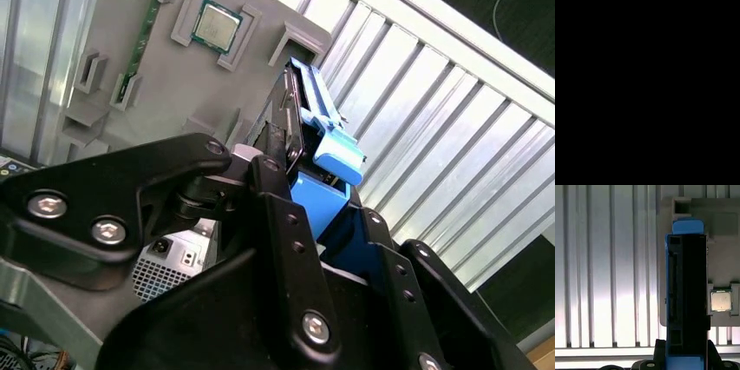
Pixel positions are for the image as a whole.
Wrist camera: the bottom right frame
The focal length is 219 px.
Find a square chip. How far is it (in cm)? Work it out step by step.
Location: (722, 301)
Edge pixels: (720, 290), (721, 311)
Apparent size = sqrt((721 - 720)^2 + (311 - 290)^2) = 21 px
Real size ≈ 3.4 cm
Distance from the camera = focal length * real size / apparent size = 219 * 3.4 / 21 = 35.5 cm
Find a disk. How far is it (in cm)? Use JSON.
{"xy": [687, 293], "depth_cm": 12.3}
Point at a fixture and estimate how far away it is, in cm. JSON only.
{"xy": [728, 226], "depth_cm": 36.9}
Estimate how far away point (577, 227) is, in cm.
37.3
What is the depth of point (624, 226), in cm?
37.4
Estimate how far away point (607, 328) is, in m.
0.378
